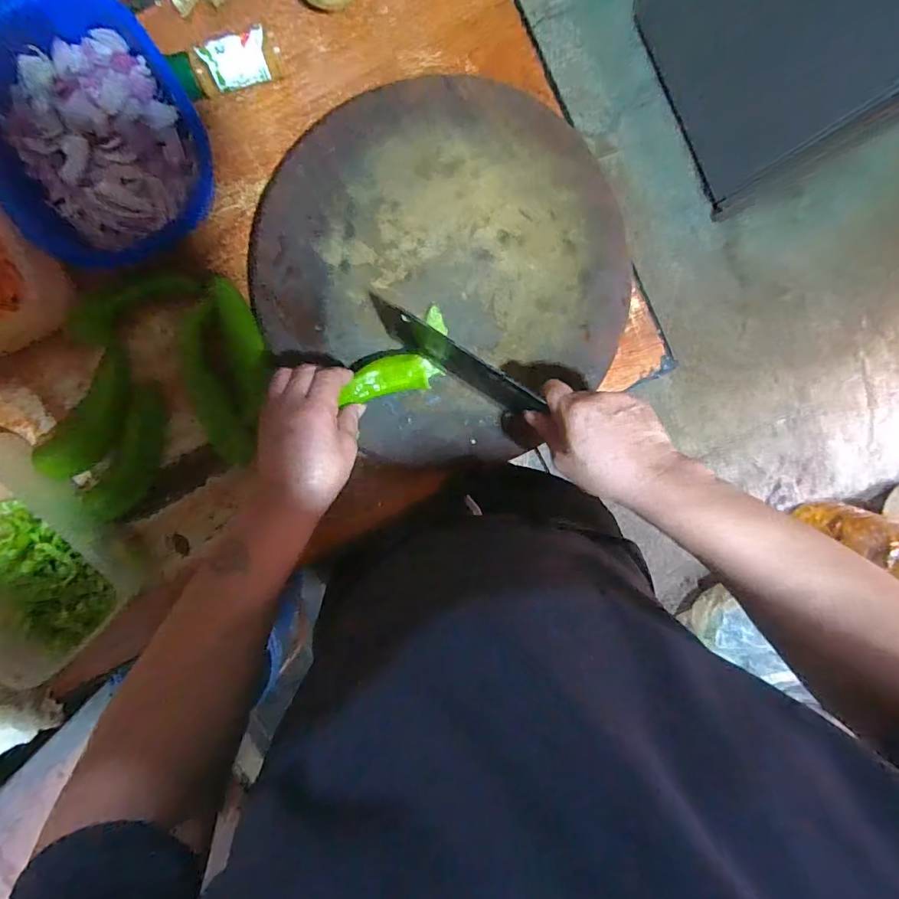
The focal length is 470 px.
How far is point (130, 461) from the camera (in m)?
0.45
